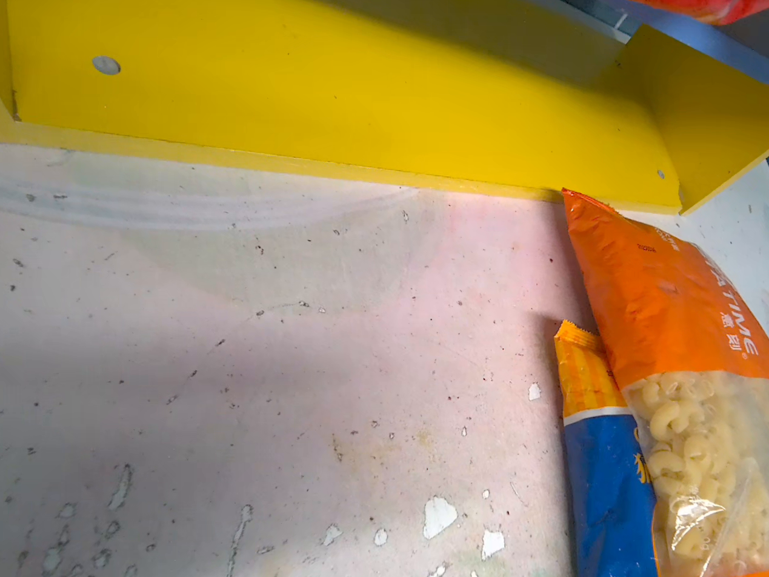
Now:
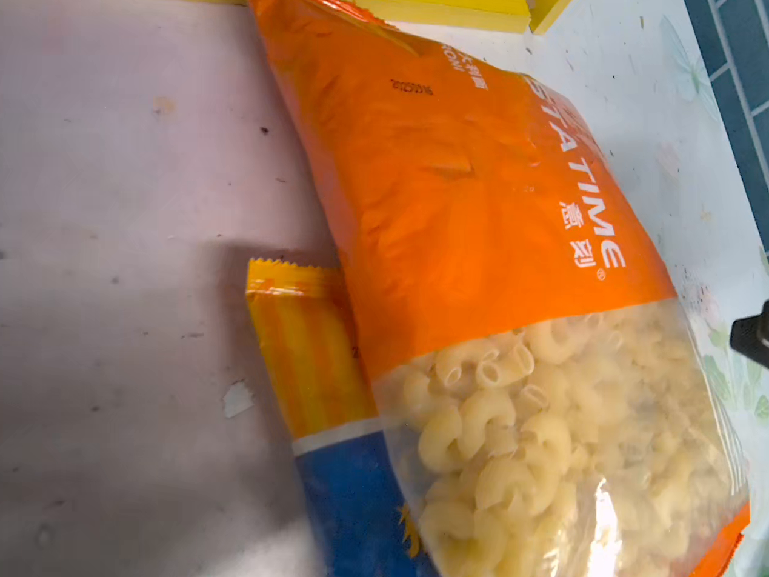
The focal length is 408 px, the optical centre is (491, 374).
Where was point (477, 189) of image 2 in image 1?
[678, 299]
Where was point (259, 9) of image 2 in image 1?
[572, 208]
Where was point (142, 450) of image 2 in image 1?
[499, 404]
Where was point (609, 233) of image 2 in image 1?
[747, 334]
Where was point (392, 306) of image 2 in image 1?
[639, 350]
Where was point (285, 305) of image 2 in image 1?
[574, 345]
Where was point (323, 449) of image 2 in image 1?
[593, 418]
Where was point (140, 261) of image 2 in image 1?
[504, 314]
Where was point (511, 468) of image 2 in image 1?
[703, 441]
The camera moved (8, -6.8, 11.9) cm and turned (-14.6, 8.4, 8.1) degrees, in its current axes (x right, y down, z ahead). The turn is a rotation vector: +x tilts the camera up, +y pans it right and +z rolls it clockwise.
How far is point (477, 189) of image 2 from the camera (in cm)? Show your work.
Match in image 1: (678, 299)
Lens distortion: small, but non-square pixels can throw off triangulation
Estimated depth: about 15.1 cm
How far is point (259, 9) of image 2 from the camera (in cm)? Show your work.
Match in image 1: (572, 208)
Lens distortion: small, but non-square pixels can throw off triangulation
Estimated depth: about 14.9 cm
